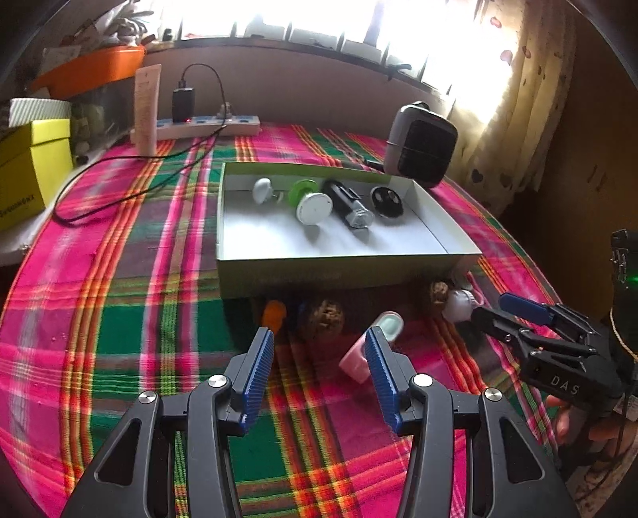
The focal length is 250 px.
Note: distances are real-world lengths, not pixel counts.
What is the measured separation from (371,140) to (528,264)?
1.559 feet

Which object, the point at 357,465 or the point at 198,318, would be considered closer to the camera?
the point at 357,465

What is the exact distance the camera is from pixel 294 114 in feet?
1.796

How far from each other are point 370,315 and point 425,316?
0.051m

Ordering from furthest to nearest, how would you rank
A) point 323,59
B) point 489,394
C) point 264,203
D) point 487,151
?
point 487,151 → point 323,59 → point 264,203 → point 489,394

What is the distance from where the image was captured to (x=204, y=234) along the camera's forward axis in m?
0.193

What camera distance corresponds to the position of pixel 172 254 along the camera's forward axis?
17.1 cm

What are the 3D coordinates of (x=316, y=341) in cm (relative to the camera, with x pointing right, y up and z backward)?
(-0.2, -4.5, -15.1)

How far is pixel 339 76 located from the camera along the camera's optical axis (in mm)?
497

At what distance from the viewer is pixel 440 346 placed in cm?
16.8

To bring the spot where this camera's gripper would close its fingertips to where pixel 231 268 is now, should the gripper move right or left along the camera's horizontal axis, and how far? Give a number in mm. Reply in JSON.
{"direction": "left", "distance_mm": 50}

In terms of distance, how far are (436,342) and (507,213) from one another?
3.464 ft

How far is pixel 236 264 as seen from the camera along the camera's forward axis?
0.135m

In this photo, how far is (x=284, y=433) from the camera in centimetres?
10.8

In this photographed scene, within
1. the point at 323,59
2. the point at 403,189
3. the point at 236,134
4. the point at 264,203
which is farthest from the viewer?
the point at 323,59

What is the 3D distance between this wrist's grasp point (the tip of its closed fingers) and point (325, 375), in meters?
0.028

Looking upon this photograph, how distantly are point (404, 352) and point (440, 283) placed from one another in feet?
0.208

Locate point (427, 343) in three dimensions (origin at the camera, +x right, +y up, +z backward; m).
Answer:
(0.082, -0.055, -0.167)

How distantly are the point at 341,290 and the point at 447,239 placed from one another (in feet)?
0.520

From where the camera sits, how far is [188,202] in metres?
0.219

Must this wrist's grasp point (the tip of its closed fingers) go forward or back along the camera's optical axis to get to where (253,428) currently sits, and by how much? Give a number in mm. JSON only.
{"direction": "back", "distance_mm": 25}

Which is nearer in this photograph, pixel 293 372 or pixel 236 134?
pixel 293 372

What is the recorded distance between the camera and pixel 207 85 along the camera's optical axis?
1.383 ft

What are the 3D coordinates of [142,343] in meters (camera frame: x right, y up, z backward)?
(-0.109, -0.045, -0.118)

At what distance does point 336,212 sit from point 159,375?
22.2cm

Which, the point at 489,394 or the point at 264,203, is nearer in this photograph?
the point at 489,394

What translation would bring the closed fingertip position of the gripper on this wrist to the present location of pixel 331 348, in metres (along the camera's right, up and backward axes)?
(0.009, -0.015, -0.020)
